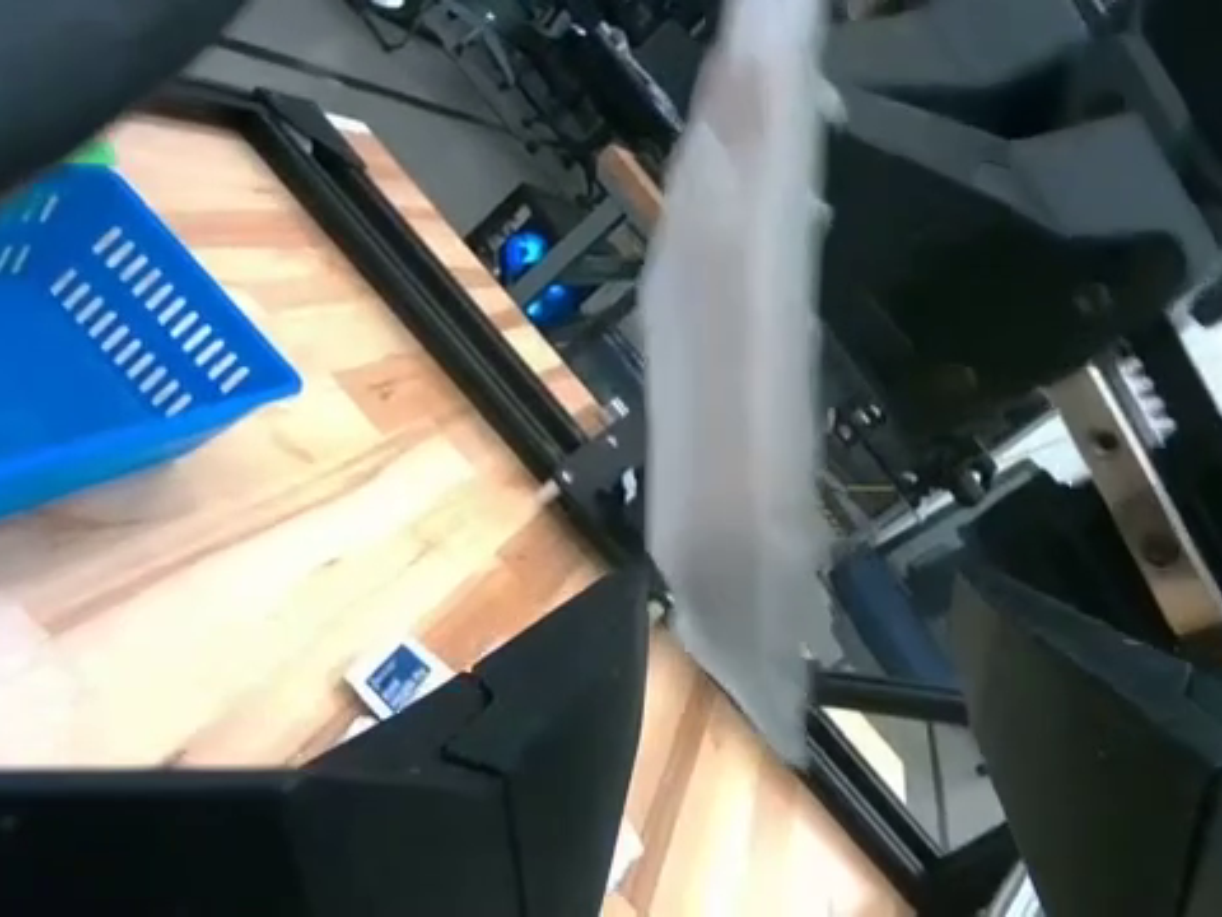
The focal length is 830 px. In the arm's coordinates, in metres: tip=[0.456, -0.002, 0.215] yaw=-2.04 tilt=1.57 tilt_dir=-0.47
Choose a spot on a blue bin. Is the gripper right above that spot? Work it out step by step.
Blue bin: at (95, 360)
Where the gripper would land: below the picture
Error right in the picture ≈ -0.168 m
Error up in the picture ≈ 0.221 m
Picture right, in the arm's axes = (cos(yaw), sin(yaw)) = (cos(-2.04), sin(-2.04)) = (-0.452, -0.892)
Picture up, in the arm's axes = (-sin(yaw), cos(yaw)) = (0.892, -0.452)
Move = error right · picture right + error up · picture up = -0.168 · (-0.452, -0.892) + 0.221 · (0.892, -0.452) = (0.273, 0.050) m
New position = tip + move = (0.456, -0.002) + (0.273, 0.050) = (0.729, 0.048) m
Length of the move = √(0.273² + 0.050²) = 0.278 m
Lined up (within 0.02 m)? 0.278 ≥ 0.02, so no
